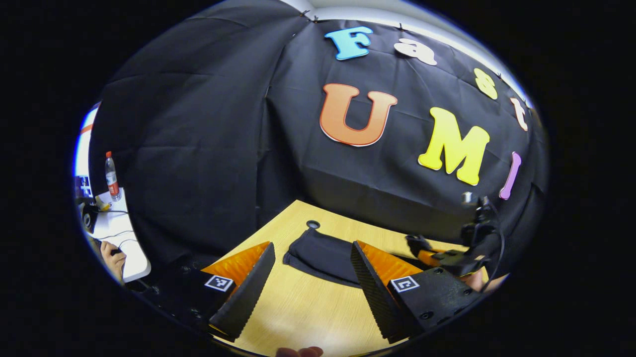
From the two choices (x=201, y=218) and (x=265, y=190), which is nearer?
(x=201, y=218)

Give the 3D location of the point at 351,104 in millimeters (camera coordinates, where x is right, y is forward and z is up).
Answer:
(148, 594, 375)

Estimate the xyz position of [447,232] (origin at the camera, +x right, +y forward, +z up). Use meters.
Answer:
(0.672, 0.572, -0.296)

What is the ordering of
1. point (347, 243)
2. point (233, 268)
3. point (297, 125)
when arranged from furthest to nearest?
point (297, 125)
point (347, 243)
point (233, 268)

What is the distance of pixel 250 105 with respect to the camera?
2.049 feet

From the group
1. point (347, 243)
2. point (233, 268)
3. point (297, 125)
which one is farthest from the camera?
point (297, 125)

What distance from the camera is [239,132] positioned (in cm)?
64.0

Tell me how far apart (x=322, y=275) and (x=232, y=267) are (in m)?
0.368

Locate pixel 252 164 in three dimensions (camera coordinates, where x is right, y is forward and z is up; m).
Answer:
(-0.324, 0.753, 0.103)

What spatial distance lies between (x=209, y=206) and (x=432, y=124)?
42.91 inches

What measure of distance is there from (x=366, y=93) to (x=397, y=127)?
0.693 feet

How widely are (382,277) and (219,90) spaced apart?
30.52 inches

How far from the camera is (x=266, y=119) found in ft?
2.349

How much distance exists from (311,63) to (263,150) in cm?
57.9

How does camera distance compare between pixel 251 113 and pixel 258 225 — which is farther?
pixel 258 225

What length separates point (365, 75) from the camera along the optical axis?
536mm

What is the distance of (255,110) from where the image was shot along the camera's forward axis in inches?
25.88

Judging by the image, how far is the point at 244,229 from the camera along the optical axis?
83.3 cm

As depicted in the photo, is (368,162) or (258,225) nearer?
(368,162)

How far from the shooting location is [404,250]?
1.713 feet

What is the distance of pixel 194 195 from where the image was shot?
0.558 metres

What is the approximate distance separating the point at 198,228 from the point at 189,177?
0.989 feet

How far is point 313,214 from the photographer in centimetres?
67.0
